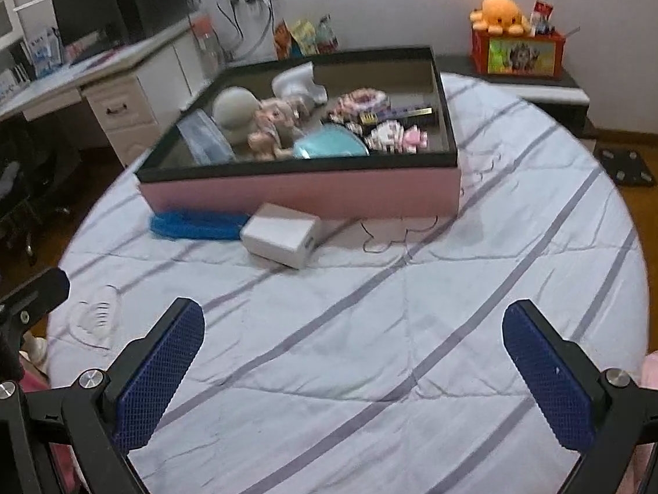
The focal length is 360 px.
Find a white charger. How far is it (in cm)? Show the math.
Pixel: (278, 234)
Edge pixels: (247, 222), (315, 246)
Apparent size = sqrt((315 - 247)**2 + (246 - 222)**2) = 72 px
Real size ~ 5.5 cm
Distance = focal length * real size / apparent size = 360 * 5.5 / 72 = 27.5 cm
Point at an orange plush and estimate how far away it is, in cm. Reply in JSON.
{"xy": [501, 16], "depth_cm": 99.5}
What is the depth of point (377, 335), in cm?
20.6
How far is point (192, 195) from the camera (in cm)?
28.6
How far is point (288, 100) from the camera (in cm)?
36.3
